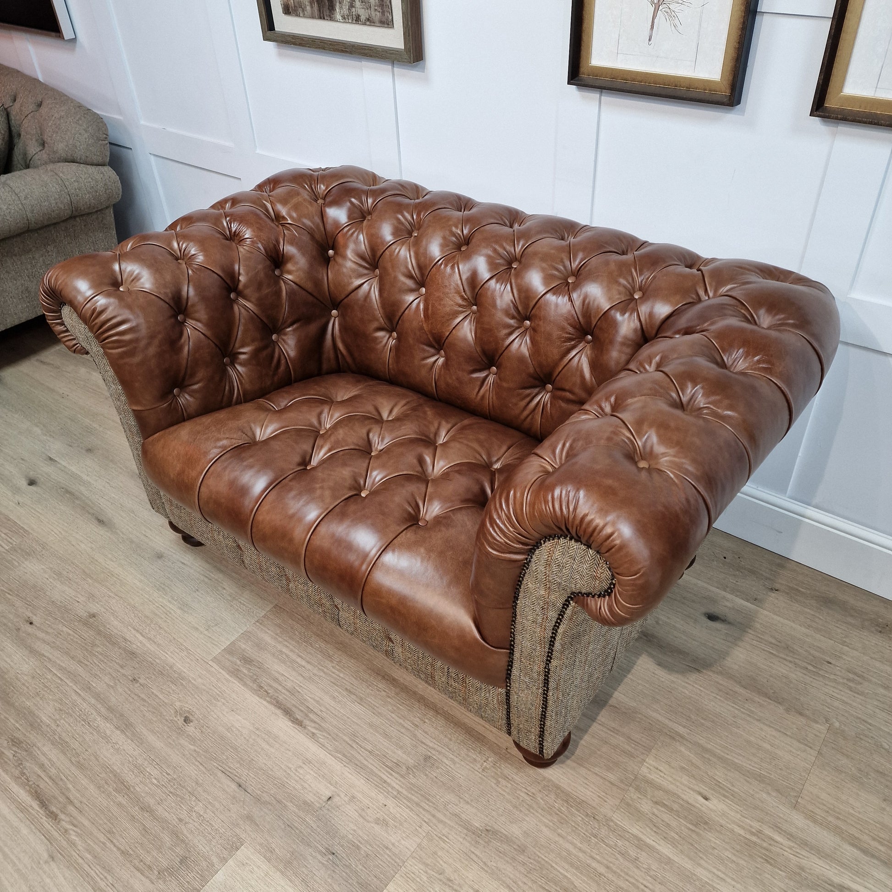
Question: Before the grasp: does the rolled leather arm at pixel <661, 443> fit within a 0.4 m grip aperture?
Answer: yes

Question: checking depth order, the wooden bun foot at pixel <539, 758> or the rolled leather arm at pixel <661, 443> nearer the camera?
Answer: the rolled leather arm

